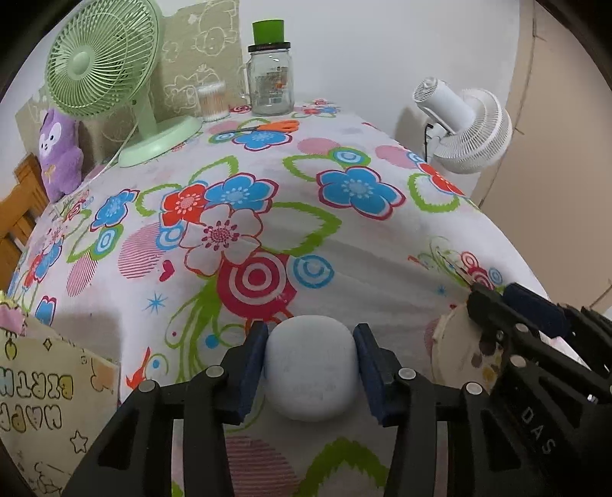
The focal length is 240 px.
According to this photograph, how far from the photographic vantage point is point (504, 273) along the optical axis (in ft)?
0.49

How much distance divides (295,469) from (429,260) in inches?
6.26

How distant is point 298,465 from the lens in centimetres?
8.4

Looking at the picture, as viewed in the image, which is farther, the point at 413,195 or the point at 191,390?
the point at 413,195

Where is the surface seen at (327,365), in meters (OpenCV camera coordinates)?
(0.008, 0.042, 0.095)

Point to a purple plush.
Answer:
(59,153)

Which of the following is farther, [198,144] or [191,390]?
[198,144]

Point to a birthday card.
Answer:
(42, 390)

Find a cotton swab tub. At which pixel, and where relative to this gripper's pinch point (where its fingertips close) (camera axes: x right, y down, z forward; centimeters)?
(212, 100), offset (-18.0, -34.8, 20.1)

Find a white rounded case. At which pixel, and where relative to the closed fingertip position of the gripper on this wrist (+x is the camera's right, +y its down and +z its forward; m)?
[311,369], offset (0.002, 0.009, -0.036)

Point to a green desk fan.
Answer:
(103, 76)

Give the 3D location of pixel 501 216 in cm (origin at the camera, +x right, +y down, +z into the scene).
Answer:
(94.3, -24.7, 84.2)

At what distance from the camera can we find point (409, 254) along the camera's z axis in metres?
0.16

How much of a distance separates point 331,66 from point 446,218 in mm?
493

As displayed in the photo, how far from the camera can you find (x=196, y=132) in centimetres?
32.7

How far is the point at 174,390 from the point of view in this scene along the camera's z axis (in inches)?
2.61

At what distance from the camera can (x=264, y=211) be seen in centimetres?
18.7

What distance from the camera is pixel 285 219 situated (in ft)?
0.60

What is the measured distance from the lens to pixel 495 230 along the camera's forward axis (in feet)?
0.59

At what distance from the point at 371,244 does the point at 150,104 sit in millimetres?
427

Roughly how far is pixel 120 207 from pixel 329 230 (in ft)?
0.81

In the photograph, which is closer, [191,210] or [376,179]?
[191,210]
